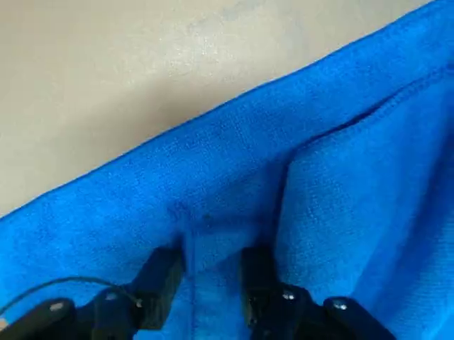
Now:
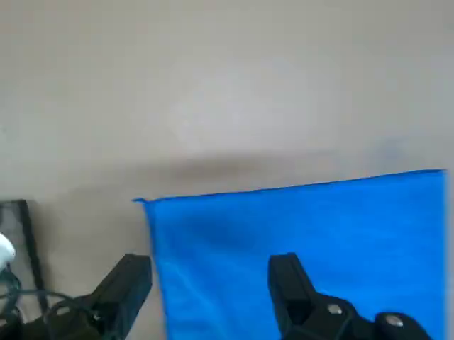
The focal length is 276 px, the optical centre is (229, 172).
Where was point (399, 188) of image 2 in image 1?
[442, 37]
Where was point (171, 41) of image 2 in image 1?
out of view
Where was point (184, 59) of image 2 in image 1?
out of view
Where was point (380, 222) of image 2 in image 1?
[411, 135]
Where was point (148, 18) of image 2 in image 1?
out of view
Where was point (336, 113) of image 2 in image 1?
out of view
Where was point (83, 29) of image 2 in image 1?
out of view
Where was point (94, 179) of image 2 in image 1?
out of view
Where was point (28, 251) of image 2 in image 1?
out of view
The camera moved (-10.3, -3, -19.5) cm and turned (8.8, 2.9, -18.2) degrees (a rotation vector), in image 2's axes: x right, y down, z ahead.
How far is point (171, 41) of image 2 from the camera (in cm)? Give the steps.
Same point in image 1: out of view, so can't triangulate
Estimated depth ≈ 31.6 cm
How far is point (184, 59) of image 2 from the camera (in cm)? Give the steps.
Same point in image 1: out of view, so can't triangulate
Estimated depth ≈ 31.9 cm
